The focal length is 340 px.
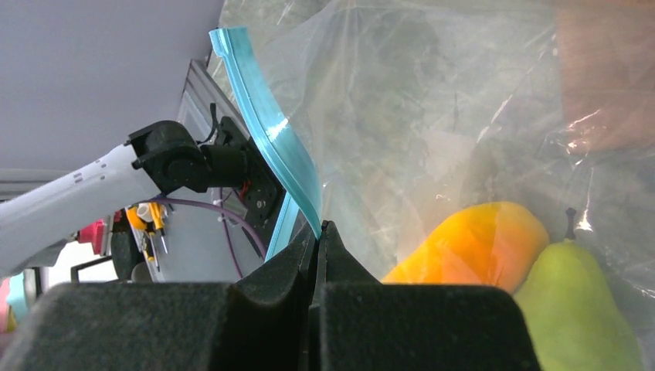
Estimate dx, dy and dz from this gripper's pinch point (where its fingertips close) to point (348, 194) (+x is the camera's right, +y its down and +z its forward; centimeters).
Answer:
(2.2, -0.7, 21.8)

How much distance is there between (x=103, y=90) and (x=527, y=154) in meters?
0.692

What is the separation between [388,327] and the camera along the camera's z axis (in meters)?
0.030

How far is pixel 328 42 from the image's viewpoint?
0.385 metres

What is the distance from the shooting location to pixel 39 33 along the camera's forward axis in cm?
51.2

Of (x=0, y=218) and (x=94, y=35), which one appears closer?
(x=0, y=218)

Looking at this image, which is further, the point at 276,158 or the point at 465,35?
the point at 465,35

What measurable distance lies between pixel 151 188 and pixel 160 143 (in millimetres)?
56

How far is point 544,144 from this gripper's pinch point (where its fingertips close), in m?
0.179

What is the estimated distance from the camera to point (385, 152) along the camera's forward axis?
0.331 metres

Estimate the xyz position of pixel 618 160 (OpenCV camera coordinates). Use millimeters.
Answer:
(174, -14, 202)

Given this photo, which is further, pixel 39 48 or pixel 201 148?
pixel 39 48

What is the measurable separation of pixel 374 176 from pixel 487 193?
0.114 metres

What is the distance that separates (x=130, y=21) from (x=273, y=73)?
305 millimetres

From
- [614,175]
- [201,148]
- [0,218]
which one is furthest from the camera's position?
[201,148]

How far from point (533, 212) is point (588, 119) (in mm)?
70

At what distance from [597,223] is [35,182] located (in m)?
0.872

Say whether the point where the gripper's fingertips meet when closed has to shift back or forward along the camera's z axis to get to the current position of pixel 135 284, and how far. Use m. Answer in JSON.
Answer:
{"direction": "back", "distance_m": 0.116}

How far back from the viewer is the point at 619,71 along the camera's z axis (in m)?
0.193

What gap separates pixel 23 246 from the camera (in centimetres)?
37.0

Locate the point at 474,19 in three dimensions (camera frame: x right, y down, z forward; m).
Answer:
(0.112, -0.130, 0.264)

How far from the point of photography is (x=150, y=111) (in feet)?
2.251

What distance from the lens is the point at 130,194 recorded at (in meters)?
0.401

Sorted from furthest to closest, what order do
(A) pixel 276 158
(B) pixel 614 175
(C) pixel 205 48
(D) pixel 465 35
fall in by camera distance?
(C) pixel 205 48
(D) pixel 465 35
(B) pixel 614 175
(A) pixel 276 158

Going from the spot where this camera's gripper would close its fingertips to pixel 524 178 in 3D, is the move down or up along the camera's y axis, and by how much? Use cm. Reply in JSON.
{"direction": "up", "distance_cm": 2.2}

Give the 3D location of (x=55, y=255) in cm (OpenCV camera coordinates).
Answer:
(-109.5, 28.1, 130.4)

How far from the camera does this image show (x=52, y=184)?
0.378m
